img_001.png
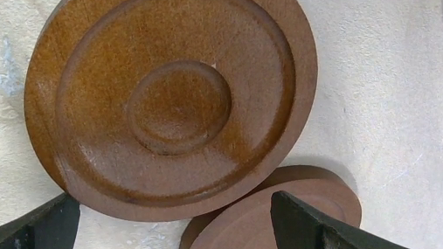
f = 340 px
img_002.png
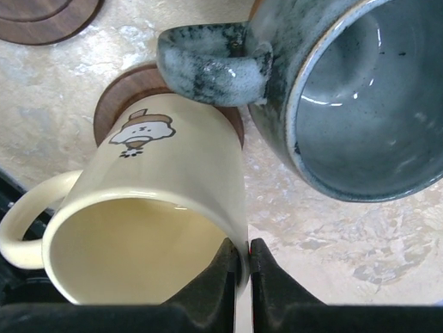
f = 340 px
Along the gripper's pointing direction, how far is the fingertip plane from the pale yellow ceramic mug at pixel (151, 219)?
About 2.9 cm
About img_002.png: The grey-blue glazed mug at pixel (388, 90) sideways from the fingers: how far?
7.8 cm right
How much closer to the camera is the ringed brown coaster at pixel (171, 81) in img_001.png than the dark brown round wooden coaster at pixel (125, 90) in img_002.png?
5.9 cm
